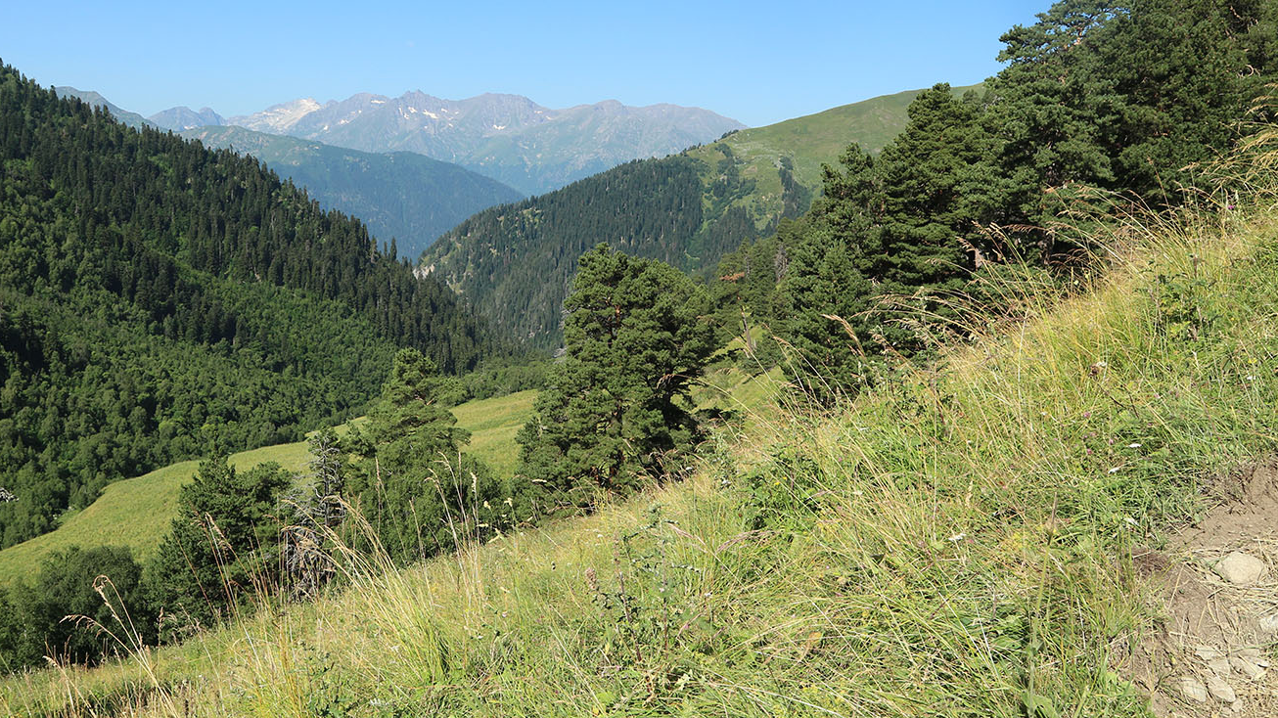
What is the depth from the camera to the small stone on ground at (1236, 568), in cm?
286.3
